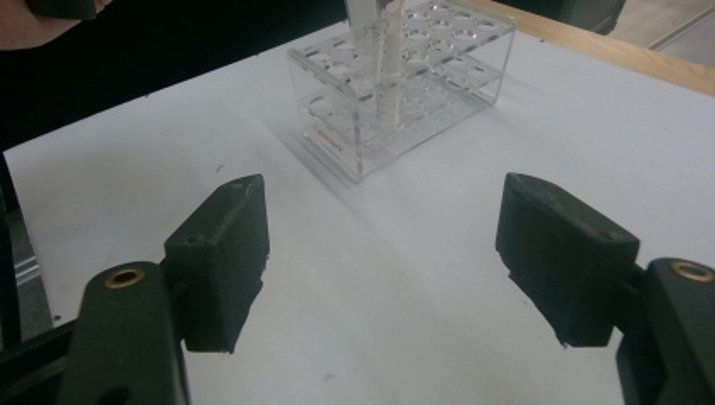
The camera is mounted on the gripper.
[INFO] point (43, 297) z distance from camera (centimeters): 23
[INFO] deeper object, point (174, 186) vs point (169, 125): point (169, 125)
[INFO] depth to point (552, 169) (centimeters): 27
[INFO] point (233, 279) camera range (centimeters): 8
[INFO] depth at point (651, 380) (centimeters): 6
